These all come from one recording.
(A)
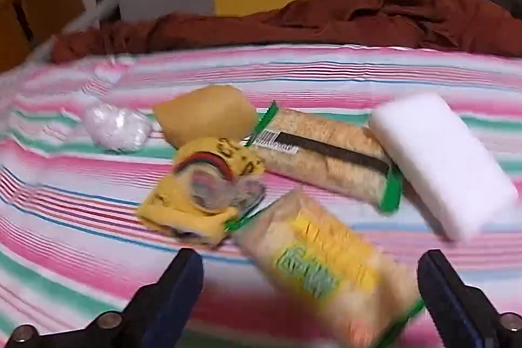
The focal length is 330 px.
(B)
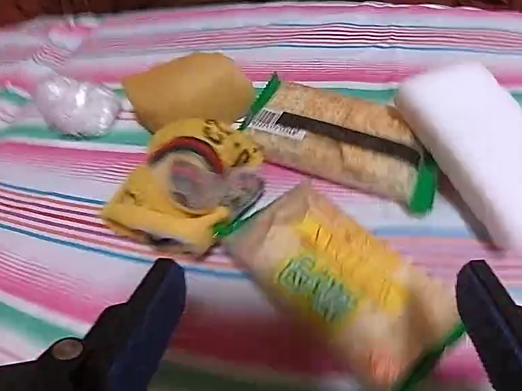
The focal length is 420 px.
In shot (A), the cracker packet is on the right.
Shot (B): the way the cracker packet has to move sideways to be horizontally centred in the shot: left.
